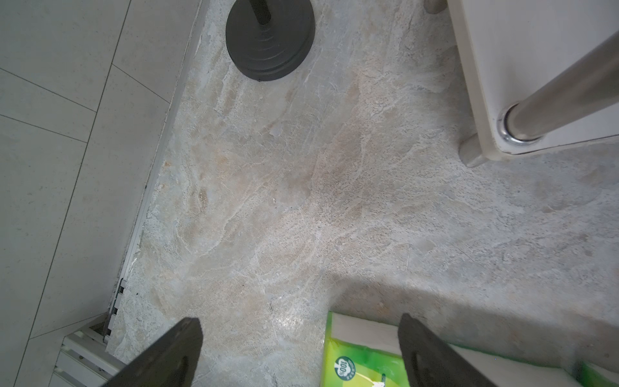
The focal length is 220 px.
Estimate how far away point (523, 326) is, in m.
0.196
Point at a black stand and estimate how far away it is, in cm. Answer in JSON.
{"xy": [269, 33], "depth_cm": 25.0}
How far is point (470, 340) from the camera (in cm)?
20.3
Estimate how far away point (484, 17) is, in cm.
16.3
